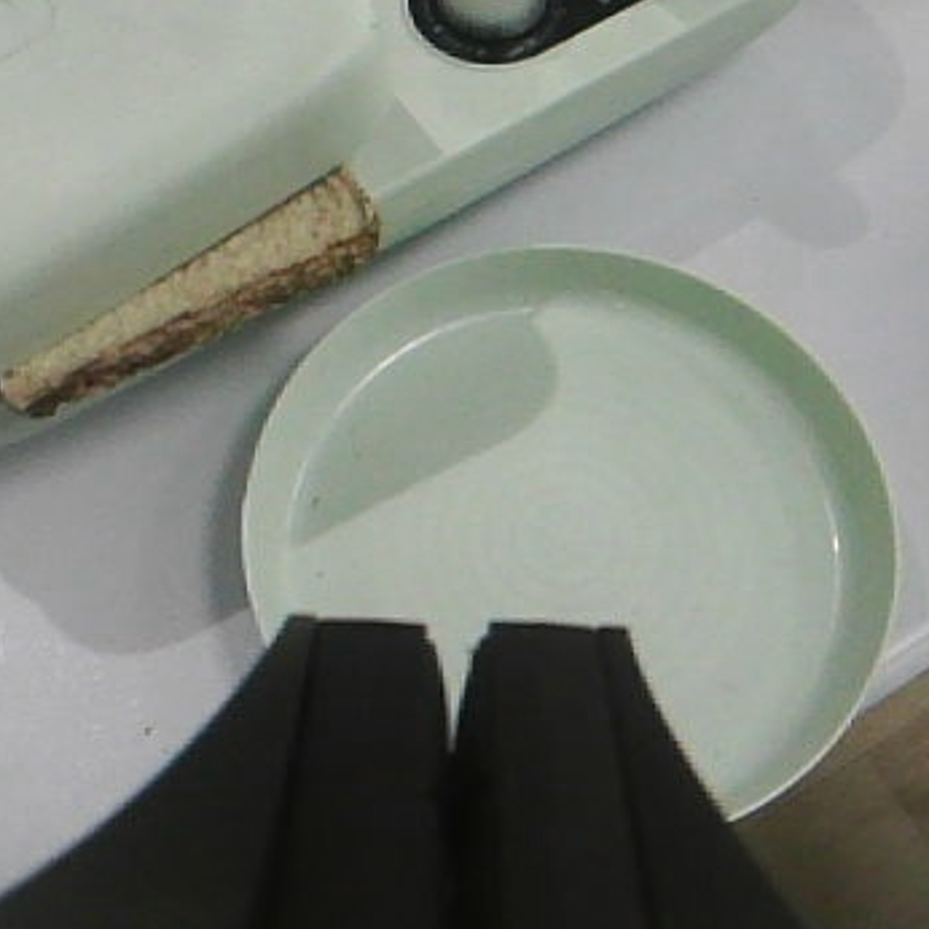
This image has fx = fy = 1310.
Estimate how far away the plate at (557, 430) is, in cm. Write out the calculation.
Real size ≈ 18.3 cm
Opposite edges: (287, 382), (891, 614)
Size in the image = √((891 − 287)² + (614 − 382)²) = 647 px
Depth = focal length × real size ÷ size in the image = 1310 × 18.3 ÷ 647 = 37.1 cm
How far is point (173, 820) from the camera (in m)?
0.08
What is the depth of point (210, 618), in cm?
37.9
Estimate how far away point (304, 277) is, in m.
0.35
